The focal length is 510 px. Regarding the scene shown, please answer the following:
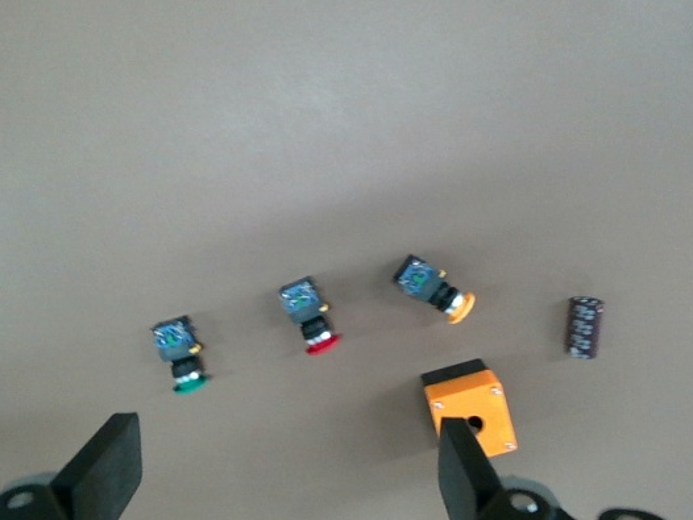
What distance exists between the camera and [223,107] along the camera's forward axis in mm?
508

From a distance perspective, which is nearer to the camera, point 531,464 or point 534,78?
point 534,78

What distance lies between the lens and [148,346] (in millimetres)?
563

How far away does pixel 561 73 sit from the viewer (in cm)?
51.0

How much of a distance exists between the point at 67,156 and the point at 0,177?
7.7 centimetres

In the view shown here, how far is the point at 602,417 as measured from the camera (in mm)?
595

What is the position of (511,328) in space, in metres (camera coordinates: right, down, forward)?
(0.181, 0.075, 0.568)

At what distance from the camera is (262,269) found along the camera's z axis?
0.546 metres

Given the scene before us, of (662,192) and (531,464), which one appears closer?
(662,192)

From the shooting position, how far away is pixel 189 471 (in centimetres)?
59.8

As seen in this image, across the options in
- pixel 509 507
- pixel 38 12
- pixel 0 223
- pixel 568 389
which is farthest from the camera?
pixel 568 389

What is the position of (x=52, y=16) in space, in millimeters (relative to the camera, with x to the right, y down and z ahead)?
(-292, -242, 484)

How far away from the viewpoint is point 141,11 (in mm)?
485

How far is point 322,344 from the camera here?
537 mm

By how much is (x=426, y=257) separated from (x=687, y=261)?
0.924 feet

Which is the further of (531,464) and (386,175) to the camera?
(531,464)

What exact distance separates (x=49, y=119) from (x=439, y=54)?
402 mm

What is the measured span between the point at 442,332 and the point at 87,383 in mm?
403

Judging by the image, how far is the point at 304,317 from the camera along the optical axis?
0.528 metres

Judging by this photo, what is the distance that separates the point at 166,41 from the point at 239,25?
0.074 metres

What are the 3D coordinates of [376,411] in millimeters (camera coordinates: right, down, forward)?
(33, 172, 586)

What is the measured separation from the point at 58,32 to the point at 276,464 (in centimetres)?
52.0

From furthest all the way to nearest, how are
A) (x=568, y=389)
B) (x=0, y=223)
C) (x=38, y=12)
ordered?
(x=568, y=389) → (x=0, y=223) → (x=38, y=12)
